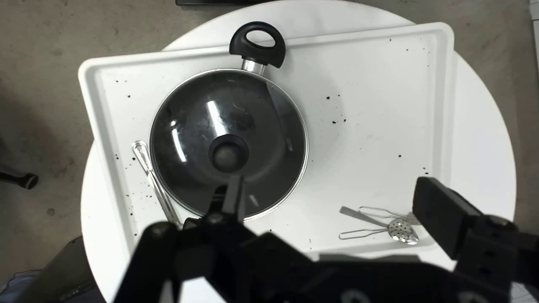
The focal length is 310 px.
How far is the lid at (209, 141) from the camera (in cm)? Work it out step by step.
Physical size ≈ 26.1 cm
Edges: (149, 139), (305, 145)
Apparent size = √((305 − 149)² + (145 − 139)²) = 156 px
Distance from the camera = focal length × physical size ÷ apparent size = 310 × 26.1 ÷ 156 = 51.9 cm
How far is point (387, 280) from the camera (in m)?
0.089
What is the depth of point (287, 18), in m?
0.541
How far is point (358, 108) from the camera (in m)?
0.588
